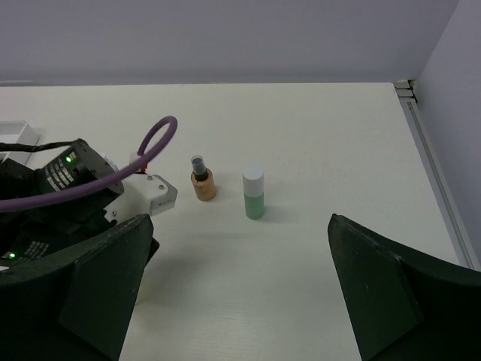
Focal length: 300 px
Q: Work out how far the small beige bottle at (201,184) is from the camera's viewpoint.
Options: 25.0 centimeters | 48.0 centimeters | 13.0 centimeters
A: 48.0 centimeters
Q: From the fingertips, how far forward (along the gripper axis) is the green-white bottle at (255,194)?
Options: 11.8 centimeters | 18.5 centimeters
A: 18.5 centimeters
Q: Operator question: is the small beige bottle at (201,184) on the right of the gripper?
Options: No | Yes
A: No
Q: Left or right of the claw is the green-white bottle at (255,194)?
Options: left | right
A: right
